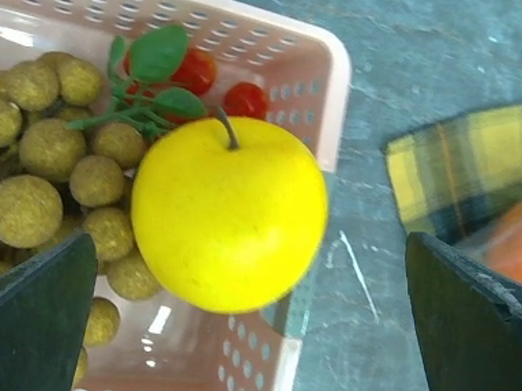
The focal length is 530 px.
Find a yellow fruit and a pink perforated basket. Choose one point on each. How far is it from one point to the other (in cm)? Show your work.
Yellow fruit: pixel (228, 221), depth ≈ 18.6 cm
Pink perforated basket: pixel (188, 388), depth ≈ 30.2 cm
Gap across the image ≈ 10.9 cm
Depth gap = 30.2 − 18.6 = 11.6 cm
Distance = √(gap across the image² + depth gap²) = √(10.9² + 11.6²) = 15.9 cm
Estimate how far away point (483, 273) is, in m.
0.113
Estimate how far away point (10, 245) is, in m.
0.218
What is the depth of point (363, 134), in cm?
34.9
